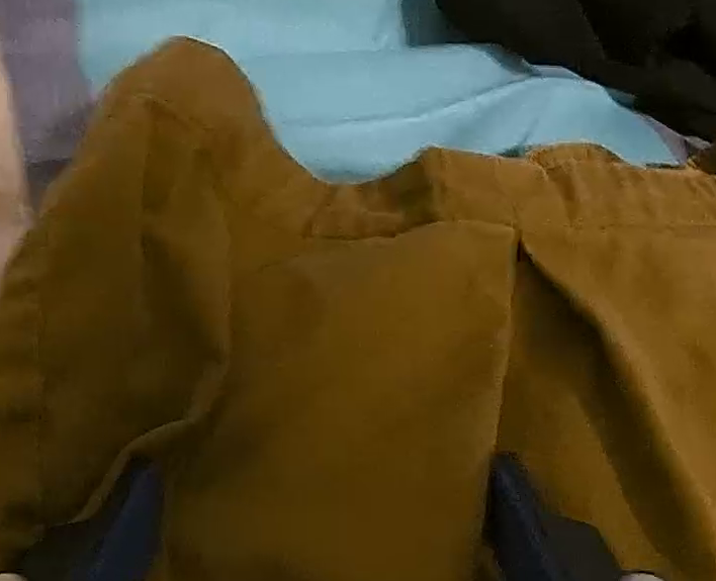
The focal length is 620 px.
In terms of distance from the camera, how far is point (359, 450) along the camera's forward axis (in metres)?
0.112

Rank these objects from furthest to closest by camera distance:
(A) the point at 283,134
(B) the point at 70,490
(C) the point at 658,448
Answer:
(A) the point at 283,134
(C) the point at 658,448
(B) the point at 70,490

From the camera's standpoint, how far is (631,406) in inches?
4.95

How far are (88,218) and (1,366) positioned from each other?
0.032m

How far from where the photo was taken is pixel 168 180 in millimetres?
121

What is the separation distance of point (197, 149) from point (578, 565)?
0.108 metres

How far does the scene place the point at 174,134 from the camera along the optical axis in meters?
0.125

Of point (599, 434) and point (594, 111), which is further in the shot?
point (594, 111)

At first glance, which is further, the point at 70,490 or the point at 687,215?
the point at 687,215

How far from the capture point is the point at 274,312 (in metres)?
0.124

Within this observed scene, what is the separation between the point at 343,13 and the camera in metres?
0.261

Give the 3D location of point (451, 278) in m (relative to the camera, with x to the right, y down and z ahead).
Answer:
(0.020, -0.003, 0.136)

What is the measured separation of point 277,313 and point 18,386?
2.05 inches

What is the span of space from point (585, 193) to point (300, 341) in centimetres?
9.8

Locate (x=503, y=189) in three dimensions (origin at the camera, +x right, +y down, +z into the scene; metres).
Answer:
(0.039, -0.027, 0.163)

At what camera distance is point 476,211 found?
0.156m

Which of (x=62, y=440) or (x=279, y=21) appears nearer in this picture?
(x=62, y=440)

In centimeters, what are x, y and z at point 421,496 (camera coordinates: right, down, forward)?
(1.2, 3.7, 10.8)

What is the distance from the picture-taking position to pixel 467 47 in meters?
0.260

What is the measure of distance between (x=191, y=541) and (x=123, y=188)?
0.219 ft

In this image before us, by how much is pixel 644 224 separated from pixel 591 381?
6.4cm

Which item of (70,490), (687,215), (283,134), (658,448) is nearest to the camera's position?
(70,490)

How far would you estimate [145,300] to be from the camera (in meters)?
0.111
